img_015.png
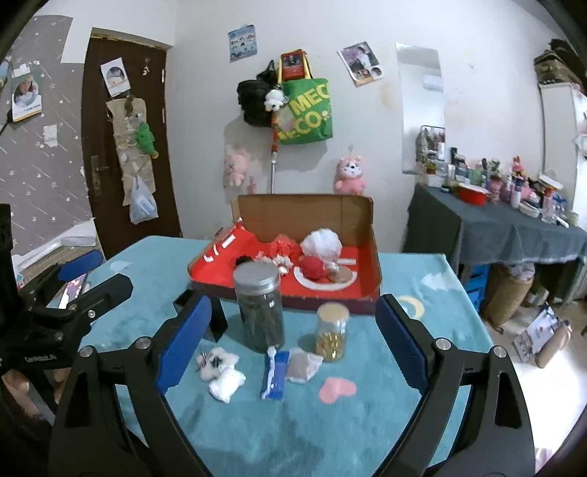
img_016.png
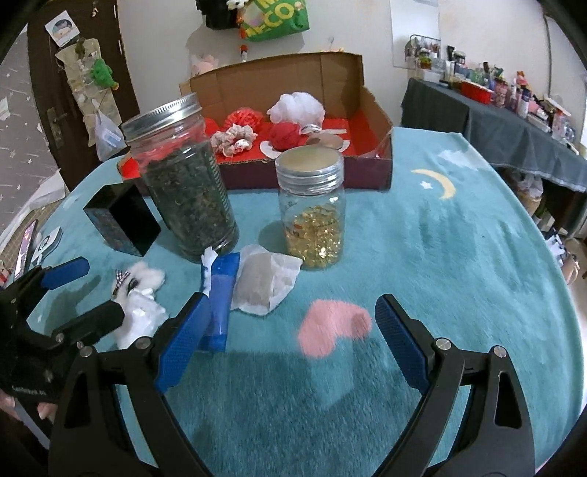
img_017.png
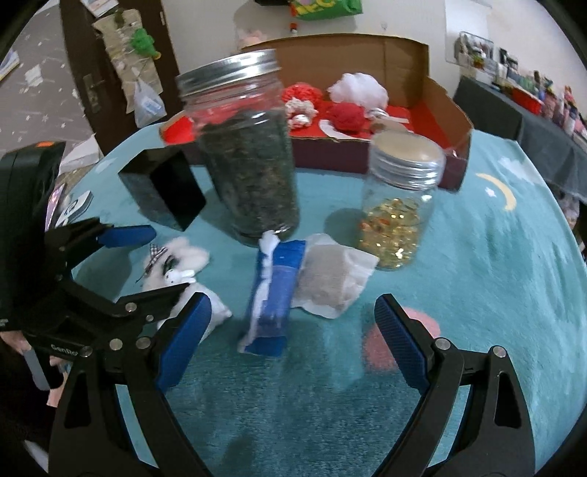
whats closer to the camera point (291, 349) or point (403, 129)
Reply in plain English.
Out of point (291, 349) and point (403, 129), closest to the camera is point (291, 349).
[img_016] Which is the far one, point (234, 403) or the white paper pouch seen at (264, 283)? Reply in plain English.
Comparing how far point (234, 403) and the white paper pouch seen at (264, 283) are from the camera, the farther is the white paper pouch seen at (264, 283).
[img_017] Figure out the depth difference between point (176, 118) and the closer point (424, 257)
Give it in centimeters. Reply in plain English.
Relative to the camera, point (176, 118) is deeper than point (424, 257) by 12.5 cm.
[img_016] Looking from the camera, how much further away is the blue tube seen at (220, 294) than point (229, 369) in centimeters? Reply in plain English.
The extra depth of the blue tube seen at (220, 294) over point (229, 369) is 2.5 cm.
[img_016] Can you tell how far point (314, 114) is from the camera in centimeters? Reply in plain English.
Point (314, 114) sits 32.2 cm from the camera.
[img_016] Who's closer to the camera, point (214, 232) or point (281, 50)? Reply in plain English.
The nearer to the camera, of point (214, 232) and point (281, 50), is point (214, 232).
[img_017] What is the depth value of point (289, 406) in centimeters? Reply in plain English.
The camera sees point (289, 406) at a depth of 9.2 cm.
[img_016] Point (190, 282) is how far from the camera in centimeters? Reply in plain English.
From the lens, point (190, 282) is about 16.8 cm away.
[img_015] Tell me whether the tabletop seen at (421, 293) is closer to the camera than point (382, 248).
Yes
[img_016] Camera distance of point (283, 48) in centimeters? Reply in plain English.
The distance from the camera to point (283, 48) comes out to 93.1 cm.
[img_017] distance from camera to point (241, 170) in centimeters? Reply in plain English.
The camera sees point (241, 170) at a depth of 12.0 cm.
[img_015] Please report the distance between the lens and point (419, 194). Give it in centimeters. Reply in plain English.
The camera is separated from point (419, 194) by 117.1 cm.
